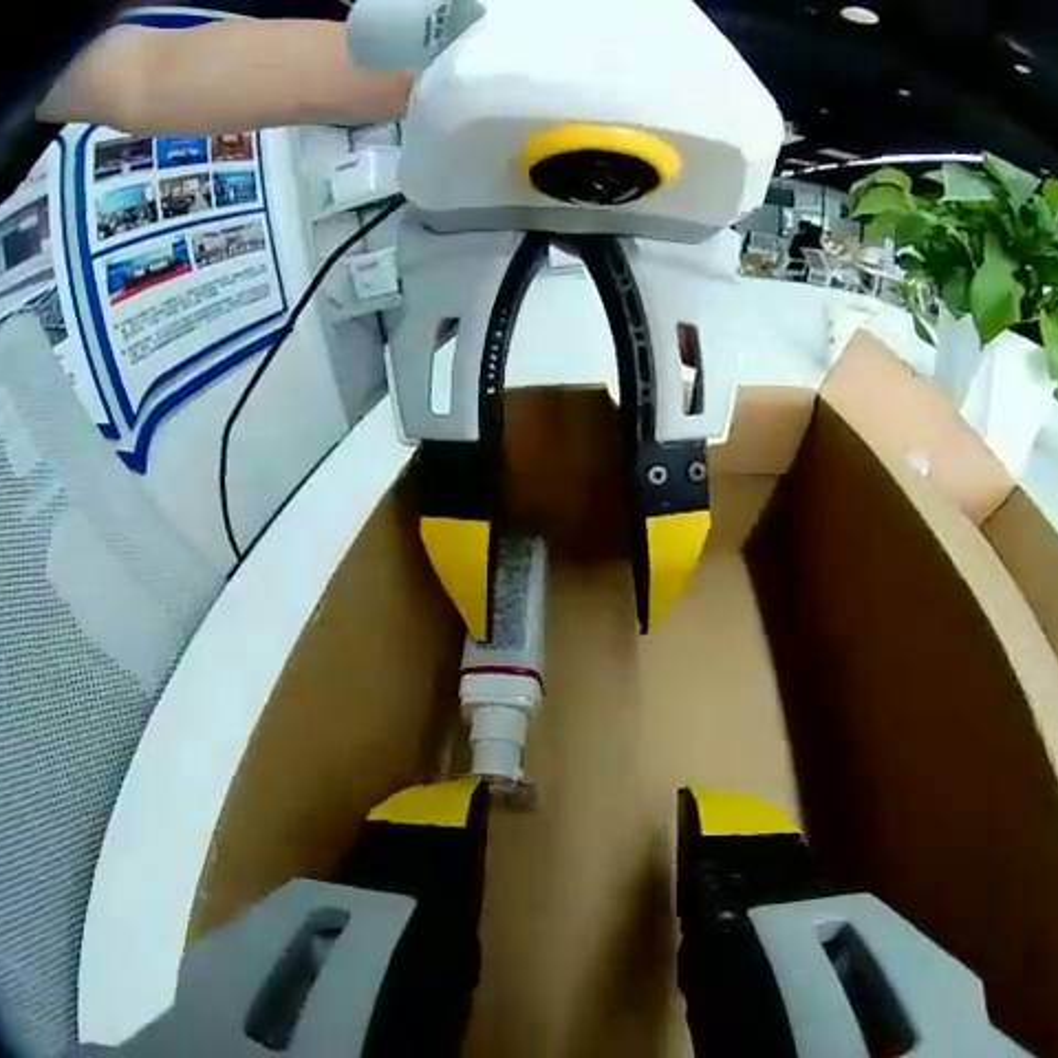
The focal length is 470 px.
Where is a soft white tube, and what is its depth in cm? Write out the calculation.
Location: (503, 671)
Edges: (464, 657), (543, 659)
Span in the image = sqrt((543 - 464)^2 + (659 - 657)^2) = 79 px
True span ≈ 2.8 cm
Depth = focal length * true span / span in the image = 470 * 2.8 / 79 = 16.7 cm
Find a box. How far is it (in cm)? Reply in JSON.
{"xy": [889, 655], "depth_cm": 11.7}
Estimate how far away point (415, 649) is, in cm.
14.4
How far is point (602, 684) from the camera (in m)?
0.179
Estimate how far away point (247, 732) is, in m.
0.165
